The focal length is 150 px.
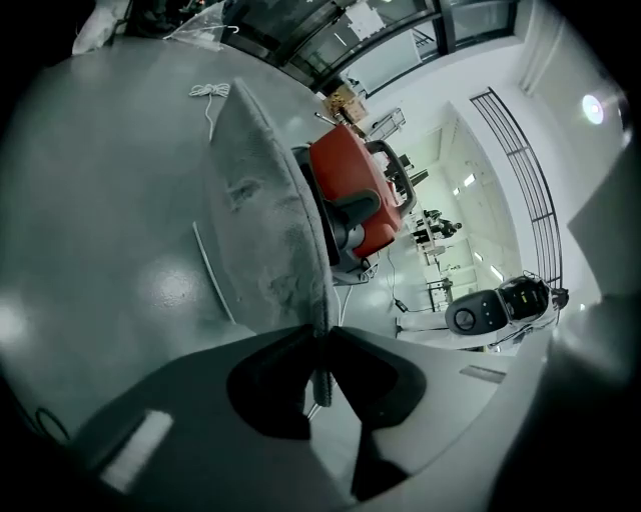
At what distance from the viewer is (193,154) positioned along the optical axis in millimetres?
386

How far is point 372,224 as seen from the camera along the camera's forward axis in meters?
0.181

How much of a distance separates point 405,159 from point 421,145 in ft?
3.473

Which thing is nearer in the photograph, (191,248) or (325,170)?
(325,170)

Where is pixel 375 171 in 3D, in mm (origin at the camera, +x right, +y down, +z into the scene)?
(68, -102, 164)

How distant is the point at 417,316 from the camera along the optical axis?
41.89 inches

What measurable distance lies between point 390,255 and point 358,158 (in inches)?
61.50

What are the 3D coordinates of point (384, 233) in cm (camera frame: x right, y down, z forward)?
(8.5, -2.8, 18.9)

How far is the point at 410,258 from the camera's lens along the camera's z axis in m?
2.433

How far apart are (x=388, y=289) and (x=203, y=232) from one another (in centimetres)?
131.7

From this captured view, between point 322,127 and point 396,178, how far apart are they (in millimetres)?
4963

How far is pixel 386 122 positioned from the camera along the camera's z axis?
244.7cm

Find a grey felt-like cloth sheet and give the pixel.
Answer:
[265,211]

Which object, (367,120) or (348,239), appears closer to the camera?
(348,239)

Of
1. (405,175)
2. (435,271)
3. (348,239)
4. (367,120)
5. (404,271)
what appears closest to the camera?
(348,239)

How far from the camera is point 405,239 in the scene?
8.496ft

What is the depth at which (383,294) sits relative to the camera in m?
1.120

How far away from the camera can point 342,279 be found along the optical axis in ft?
0.788
